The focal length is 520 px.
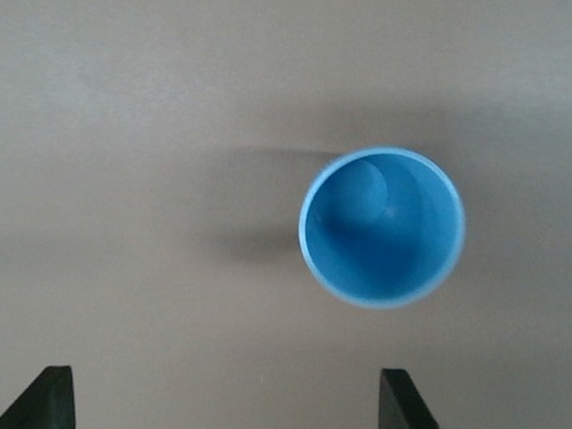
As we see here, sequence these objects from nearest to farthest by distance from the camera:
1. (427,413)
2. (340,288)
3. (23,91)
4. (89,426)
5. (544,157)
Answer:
(427,413), (340,288), (23,91), (544,157), (89,426)

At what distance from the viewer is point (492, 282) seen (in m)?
0.38

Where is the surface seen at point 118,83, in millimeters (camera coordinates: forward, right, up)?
(336, -111, 87)

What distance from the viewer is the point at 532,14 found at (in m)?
0.34

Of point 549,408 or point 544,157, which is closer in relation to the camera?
point 544,157

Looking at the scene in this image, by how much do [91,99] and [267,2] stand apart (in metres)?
0.13

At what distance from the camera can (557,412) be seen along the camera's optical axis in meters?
0.40

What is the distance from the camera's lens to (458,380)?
391 mm

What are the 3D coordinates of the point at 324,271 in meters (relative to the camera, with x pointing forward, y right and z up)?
(0.277, 0.020, -0.030)

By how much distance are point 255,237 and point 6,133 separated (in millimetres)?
183

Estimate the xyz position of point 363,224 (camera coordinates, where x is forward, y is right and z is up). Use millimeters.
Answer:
(357, 52, -7)

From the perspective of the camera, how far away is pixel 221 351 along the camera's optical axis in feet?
1.24

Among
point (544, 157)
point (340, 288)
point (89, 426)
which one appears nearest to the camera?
point (340, 288)

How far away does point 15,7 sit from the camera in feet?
1.06

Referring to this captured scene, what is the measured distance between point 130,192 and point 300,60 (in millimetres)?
145

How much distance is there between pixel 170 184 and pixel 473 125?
8.19 inches

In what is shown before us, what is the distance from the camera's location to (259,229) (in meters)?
0.36

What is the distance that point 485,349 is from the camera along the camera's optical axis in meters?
0.39

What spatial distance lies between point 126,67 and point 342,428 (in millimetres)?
302

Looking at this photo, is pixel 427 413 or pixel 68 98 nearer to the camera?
pixel 427 413

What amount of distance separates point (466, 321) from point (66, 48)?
1.098ft

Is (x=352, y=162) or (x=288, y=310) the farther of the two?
(x=288, y=310)

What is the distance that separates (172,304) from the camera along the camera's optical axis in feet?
1.21
